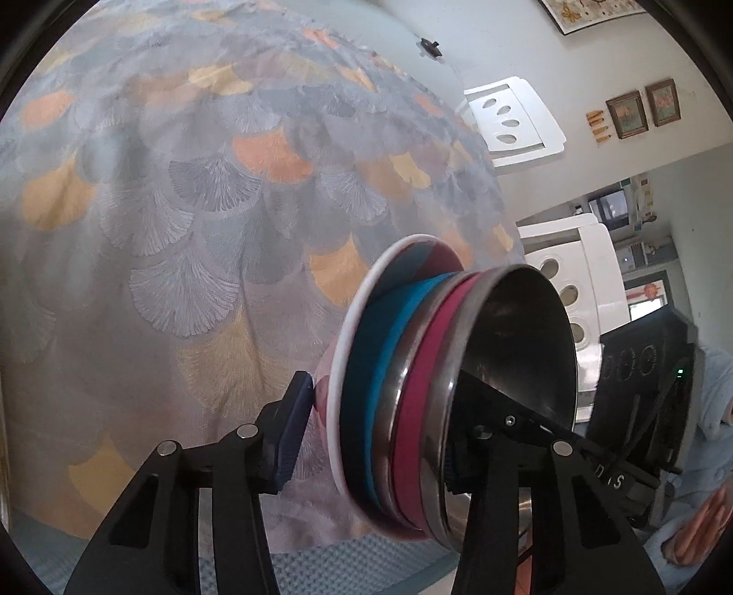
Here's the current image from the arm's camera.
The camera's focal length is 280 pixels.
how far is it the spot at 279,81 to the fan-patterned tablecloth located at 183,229 6.4 inches
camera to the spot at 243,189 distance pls 5.6 inches
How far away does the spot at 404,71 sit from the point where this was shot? 13.3 inches
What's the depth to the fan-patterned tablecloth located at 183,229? 4.6 inches
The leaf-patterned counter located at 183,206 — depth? 4.6 inches
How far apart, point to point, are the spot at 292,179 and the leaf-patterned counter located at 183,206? 2.8 inches
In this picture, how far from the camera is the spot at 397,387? 3.0 inches
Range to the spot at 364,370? 3.3 inches
